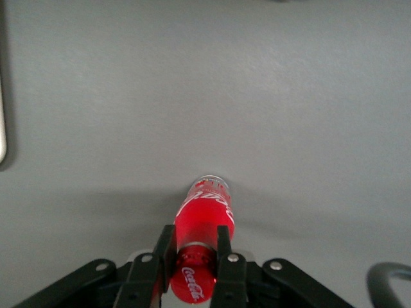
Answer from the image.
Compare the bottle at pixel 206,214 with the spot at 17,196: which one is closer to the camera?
The bottle at pixel 206,214
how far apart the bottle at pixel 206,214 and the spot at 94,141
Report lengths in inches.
~8.4 inches
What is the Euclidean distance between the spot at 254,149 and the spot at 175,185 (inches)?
~4.4 inches
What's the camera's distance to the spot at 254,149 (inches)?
~12.3 inches
